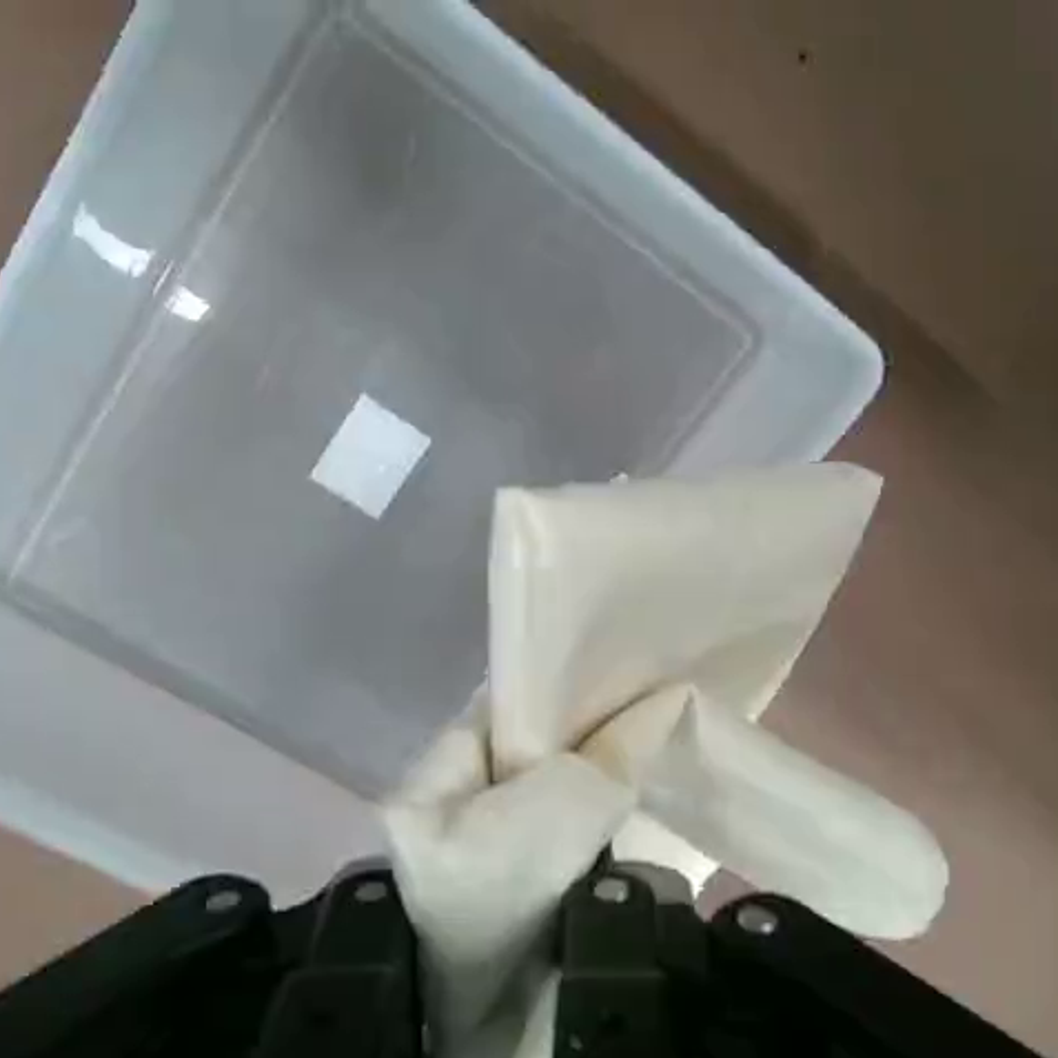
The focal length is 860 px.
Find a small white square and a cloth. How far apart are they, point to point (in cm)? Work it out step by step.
Small white square: pixel (373, 453), depth ≈ 38.0 cm
Cloth: pixel (655, 604), depth ≈ 17.4 cm
Offset across the image ≈ 11.9 cm
Depth offset = 38.0 − 17.4 = 20.6 cm
Total distance = √(offset across the image² + depth offset²) = √(11.9² + 20.6²) = 23.8 cm
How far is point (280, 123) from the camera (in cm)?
33.2
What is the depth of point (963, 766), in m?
0.46
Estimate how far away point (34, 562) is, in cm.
38.5
